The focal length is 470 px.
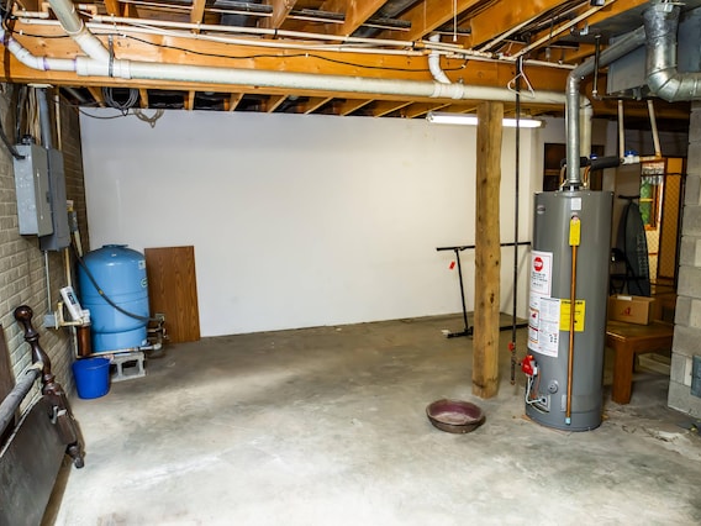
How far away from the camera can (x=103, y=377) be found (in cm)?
357

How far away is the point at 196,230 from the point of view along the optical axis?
5.07 meters

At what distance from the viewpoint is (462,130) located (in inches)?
236

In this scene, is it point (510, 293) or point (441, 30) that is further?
point (510, 293)

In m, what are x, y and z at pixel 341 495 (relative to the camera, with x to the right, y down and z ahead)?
(-0.05, 1.18, 2.39)

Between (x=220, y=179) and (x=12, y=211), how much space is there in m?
2.55

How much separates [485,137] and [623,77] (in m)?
0.86

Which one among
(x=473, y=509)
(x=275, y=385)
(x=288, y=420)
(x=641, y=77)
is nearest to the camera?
(x=473, y=509)

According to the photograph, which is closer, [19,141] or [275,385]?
[19,141]

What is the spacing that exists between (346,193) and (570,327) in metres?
3.25

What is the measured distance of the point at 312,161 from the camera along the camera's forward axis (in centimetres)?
542

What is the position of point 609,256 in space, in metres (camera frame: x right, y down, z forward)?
(1.60, -0.04, 2.97)

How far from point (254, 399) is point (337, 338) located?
1.70m

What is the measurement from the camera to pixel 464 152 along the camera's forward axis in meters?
6.06

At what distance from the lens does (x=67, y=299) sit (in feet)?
11.2

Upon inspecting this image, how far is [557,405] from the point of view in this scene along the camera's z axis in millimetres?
3056

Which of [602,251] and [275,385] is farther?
[275,385]

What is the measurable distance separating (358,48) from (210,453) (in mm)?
2630

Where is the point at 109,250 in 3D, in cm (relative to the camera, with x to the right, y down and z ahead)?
(-213, -11, 406)

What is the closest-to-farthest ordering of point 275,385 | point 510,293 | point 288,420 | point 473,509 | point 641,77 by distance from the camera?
1. point 473,509
2. point 641,77
3. point 288,420
4. point 275,385
5. point 510,293

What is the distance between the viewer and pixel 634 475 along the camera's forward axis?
257 centimetres

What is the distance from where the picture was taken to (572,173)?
2.96 metres

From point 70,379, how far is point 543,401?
3525 millimetres
